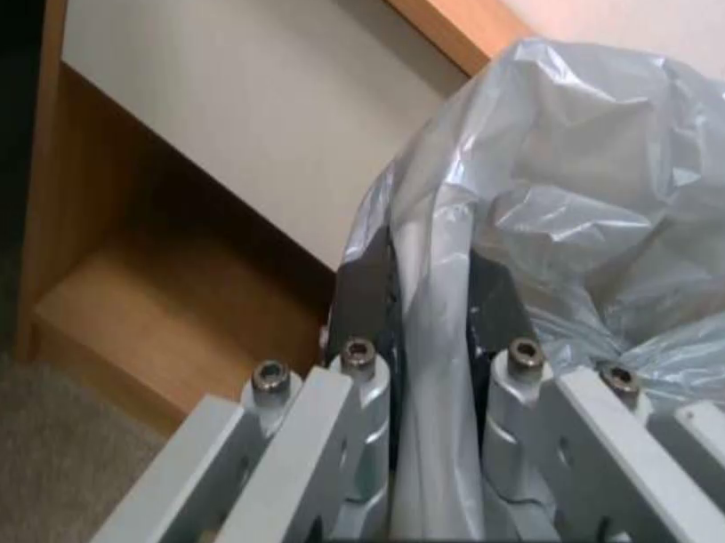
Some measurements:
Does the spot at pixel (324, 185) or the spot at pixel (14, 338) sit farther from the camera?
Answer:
The spot at pixel (14, 338) lies farther out.
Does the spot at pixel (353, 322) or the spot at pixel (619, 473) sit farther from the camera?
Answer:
The spot at pixel (353, 322) lies farther out.
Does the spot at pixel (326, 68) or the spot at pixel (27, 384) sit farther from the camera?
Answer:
The spot at pixel (27, 384) lies farther out.
